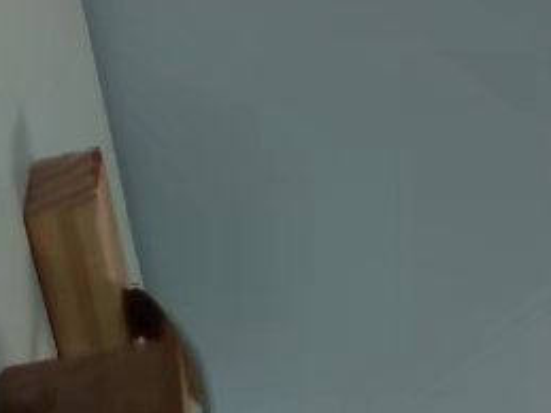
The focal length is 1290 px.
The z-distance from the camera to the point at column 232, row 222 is 20.7 inches.
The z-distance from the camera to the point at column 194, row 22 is 19.4 inches.
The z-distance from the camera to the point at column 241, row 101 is 19.9 inches.
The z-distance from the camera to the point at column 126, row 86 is 19.7 inches.
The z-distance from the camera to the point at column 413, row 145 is 20.4 inches.
